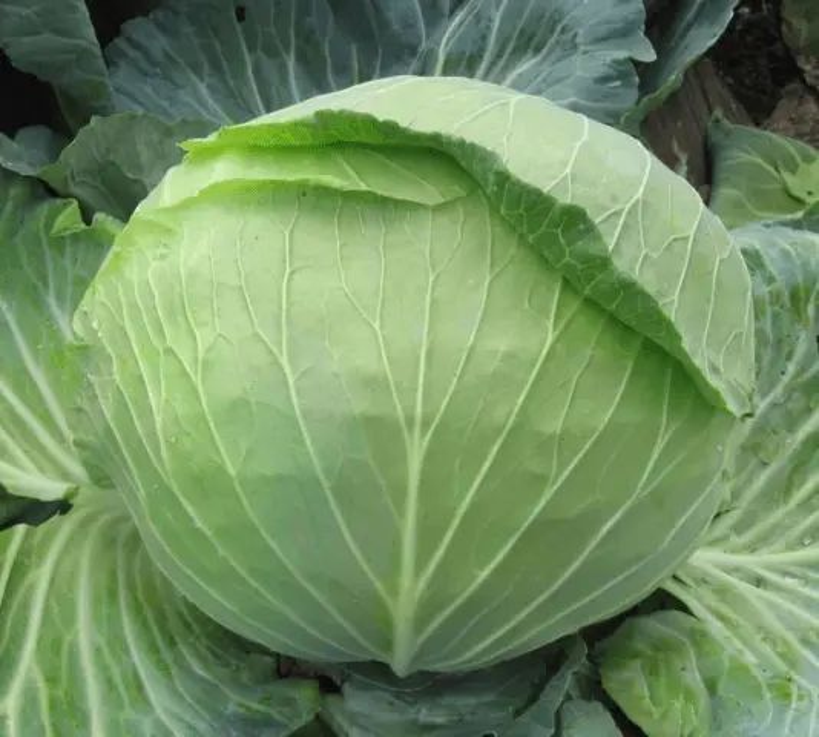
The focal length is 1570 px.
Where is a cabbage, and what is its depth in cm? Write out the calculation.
Pixel: (416, 372)
Edge pixels: (80, 395), (752, 353)
Size in the image = sqrt((752 - 80)^2 + (395 - 353)^2) = 673 px
True size: about 22.0 cm
Distance from the camera = focal length * true size / size in the image = 1570 * 22.0 / 673 = 51.3 cm
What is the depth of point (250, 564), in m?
0.52
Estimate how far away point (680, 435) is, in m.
0.53
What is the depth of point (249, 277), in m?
0.51
